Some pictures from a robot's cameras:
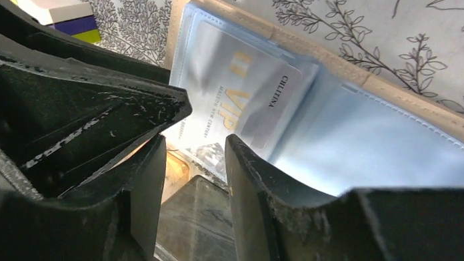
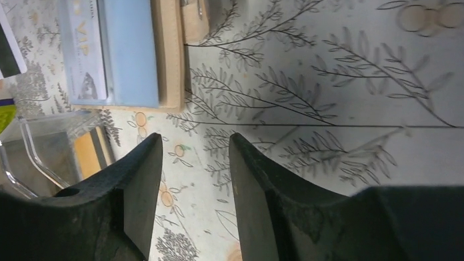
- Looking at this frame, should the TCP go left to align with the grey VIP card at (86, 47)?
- Yes
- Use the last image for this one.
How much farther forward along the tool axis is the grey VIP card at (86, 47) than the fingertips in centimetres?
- Approximately 10.2 centimetres
